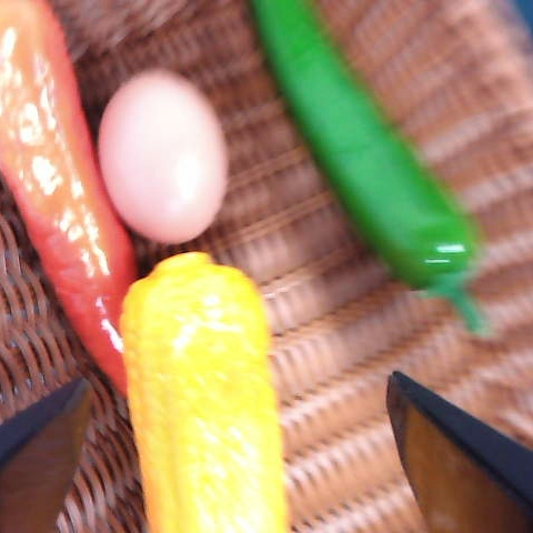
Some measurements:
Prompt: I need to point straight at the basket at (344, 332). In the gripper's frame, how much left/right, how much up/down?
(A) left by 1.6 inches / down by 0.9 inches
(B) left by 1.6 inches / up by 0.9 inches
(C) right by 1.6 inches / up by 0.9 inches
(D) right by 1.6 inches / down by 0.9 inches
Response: D

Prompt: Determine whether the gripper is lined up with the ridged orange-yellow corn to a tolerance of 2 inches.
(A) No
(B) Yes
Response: B

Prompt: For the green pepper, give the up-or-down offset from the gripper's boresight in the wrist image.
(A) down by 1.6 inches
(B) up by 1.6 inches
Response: B

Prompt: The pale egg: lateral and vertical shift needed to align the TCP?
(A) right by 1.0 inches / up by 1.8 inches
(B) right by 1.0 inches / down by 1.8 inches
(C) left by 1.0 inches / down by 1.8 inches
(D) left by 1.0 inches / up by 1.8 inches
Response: D

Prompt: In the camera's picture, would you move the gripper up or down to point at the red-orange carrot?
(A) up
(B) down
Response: A

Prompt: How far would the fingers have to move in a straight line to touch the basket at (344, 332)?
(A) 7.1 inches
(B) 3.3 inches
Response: B

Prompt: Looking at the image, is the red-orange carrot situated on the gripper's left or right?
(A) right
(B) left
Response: B

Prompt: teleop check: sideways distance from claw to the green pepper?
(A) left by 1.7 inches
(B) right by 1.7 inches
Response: B

